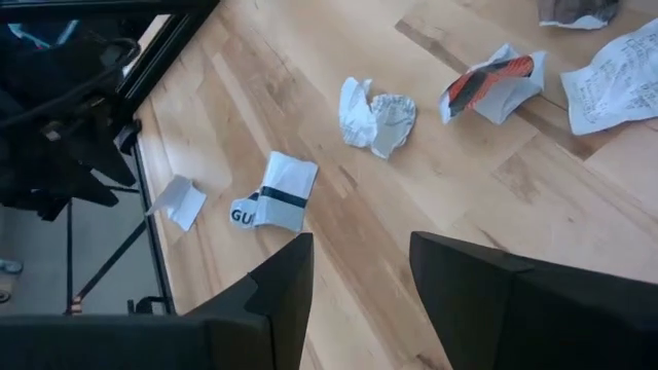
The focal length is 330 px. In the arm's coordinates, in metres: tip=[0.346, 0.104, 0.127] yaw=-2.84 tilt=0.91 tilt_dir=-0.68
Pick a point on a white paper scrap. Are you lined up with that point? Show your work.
White paper scrap: at (611, 88)
Going straight down, the gripper lands at: (470, 278)
Offset right in the image ≈ 0.094 m
Offset up in the image ≈ 0.102 m
Image right, in the arm's axes = (cos(yaw), sin(yaw)) = (cos(-2.84), sin(-2.84)) = (-0.955, -0.297)
Image up, in the arm's axes = (-sin(yaw), cos(yaw)) = (0.297, -0.955)
Move = offset right × image right + offset up × image up = 0.094 × (-0.955, -0.297) + 0.102 × (0.297, -0.955) = (-0.059, -0.125) m
New position = tip + move = (0.346, 0.104) + (-0.059, -0.125) = (0.287, -0.021) m
Distance to move = √((-0.059)² + (-0.125)²) = 0.138 m
Lined up (within 0.02 m)? 0.138 ≥ 0.02, so no
